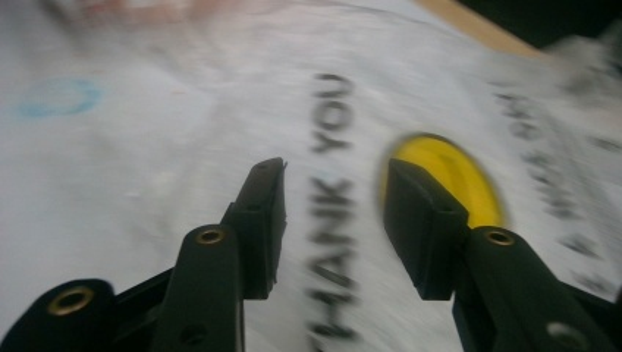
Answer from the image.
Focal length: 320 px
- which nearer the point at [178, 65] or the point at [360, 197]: The point at [360, 197]
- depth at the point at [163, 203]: 19.8 cm
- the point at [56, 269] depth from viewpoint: 16.9 cm
